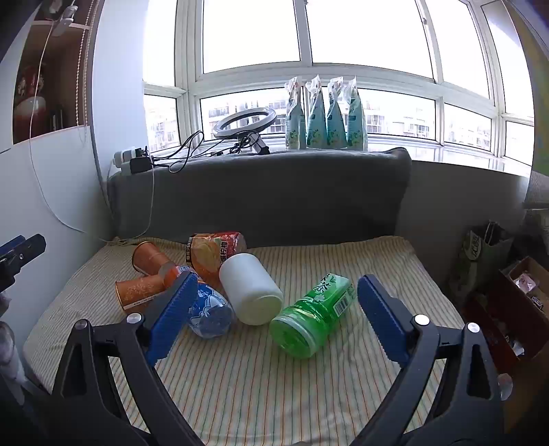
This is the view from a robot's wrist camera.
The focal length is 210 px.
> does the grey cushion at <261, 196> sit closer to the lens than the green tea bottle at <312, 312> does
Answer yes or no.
no
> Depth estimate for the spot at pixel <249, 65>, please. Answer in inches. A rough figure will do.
~39 in
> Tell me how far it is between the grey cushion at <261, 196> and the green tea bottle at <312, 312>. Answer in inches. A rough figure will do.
~12 in
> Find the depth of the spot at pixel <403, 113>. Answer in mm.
~1038 mm
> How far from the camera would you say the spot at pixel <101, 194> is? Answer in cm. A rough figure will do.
~53 cm
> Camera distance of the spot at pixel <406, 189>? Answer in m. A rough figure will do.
~0.44 m
